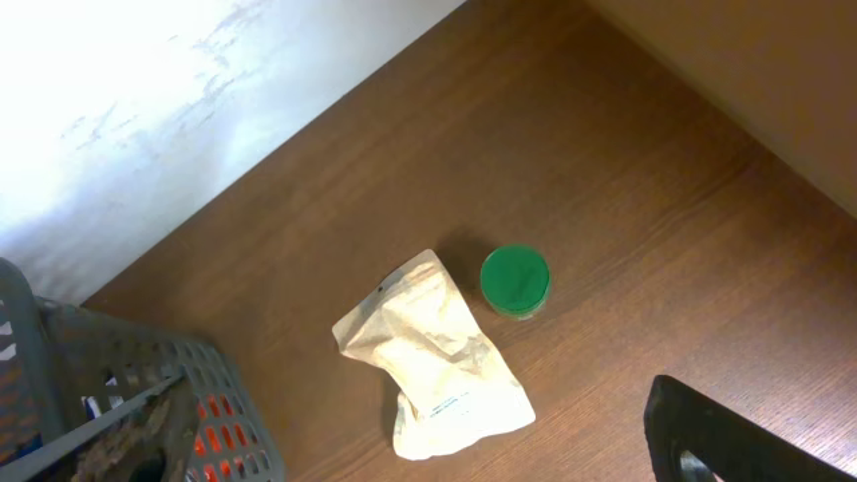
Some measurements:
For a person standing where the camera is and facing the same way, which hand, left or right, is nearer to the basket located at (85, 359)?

left

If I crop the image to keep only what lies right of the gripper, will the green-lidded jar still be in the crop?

yes

